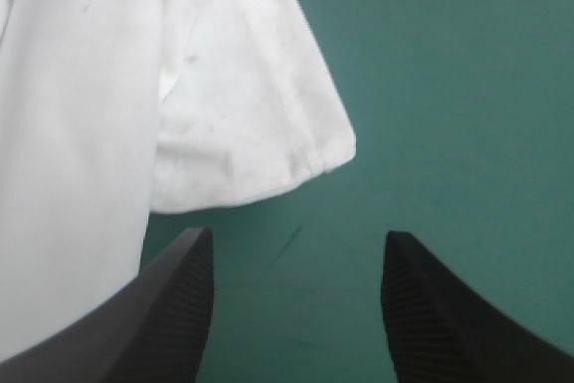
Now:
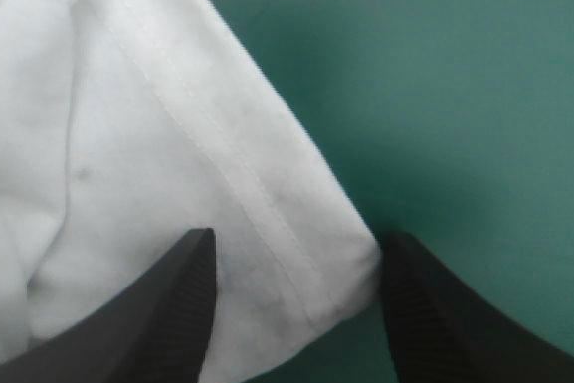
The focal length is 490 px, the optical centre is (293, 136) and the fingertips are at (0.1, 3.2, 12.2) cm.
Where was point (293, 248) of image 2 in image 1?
[304, 124]
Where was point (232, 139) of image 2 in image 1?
[281, 53]
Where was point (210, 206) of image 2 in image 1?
[261, 92]
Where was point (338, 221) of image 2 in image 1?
[332, 112]
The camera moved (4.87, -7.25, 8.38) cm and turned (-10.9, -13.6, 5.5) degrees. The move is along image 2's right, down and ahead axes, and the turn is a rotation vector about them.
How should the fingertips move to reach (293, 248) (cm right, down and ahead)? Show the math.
Same point in image 1: (304, 124)
Lens distortion: small
With the camera's turn undone = (304, 124) rotated by (10.9, 13.6, -5.5) degrees = (419, 20)
Parallax in y = 20 - 248 = -228 px
Pixels from centre = 20 - 136 = -116 px
Depth = (focal length * move down - pixels from centre * move ahead) / parallax = (490 * (-7.25) - (-116) * 8.38) / (-228) = (-3552.5 - (-972.08)) / (-228) = -2580.42 / (-228) = 11.3 cm
Right of the camera = (x - centre x) * depth / focal length = (293 - 293) * 11.3 / 490 = 0.0 cm
Down from the camera = (y - centre y) * depth / focal length = (248 - 136) * 11.3 / 490 = 2.6 cm
From the fingertips = (right, down, depth) - fingertips = (0.0, 2.6, 11.3) - (0.1, 3.2, 12.2) = (-0.1, -0.6, -0.9) cm
Would the fingertips close on that exact spot? yes
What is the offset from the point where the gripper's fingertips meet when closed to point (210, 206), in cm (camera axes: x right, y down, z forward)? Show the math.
Same point in image 1: (261, 92)
Lens distortion: small
With the camera's turn undone = (261, 92) rotated by (10.9, 13.6, -5.5) degrees = (370, -9)
Parallax in y = -9 - 206 = -215 px
Pixels from centre = -9 - 136 = -145 px
Depth = (focal length * move down - pixels from centre * move ahead) / parallax = (490 * (-7.25) - (-145) * 8.38) / (-215) = (-3552.5 - (-1215.1)) / (-215) = -2337.4 / (-215) = 10.9 cm
Right of the camera = (x - centre x) * depth / focal length = (210 - 293) * 10.9 / 490 = -1.8 cm
Down from the camera = (y - centre y) * depth / focal length = (206 - 136) * 10.9 / 490 = 1.6 cm
From the fingertips = (right, down, depth) - fingertips = (-1.8, 1.6, 10.9) - (0.1, 3.2, 12.2) = (-1.9, -1.6, -1.3) cm
Would the fingertips close on that exact spot? no
